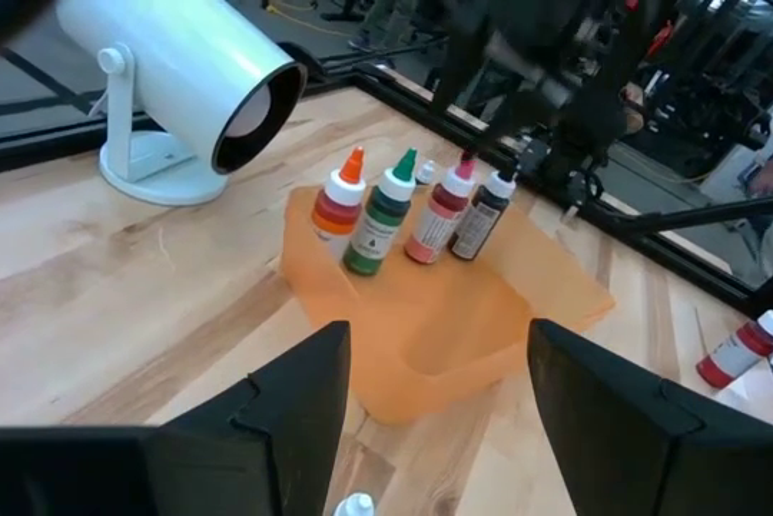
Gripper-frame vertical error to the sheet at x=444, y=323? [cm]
In the gripper frame, the vertical correction needed to align with the sheet at x=444, y=323 is 14 centimeters down.

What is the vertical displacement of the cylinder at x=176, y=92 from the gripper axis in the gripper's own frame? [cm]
To line the gripper up with the cylinder at x=176, y=92 in its own frame, it must move 6 centimeters up.

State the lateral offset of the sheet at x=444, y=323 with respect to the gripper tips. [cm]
Centering the tool tip on the sheet at x=444, y=323 calls for a sideways translation of 3 centimeters to the right.

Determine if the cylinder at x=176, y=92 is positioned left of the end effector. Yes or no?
Yes

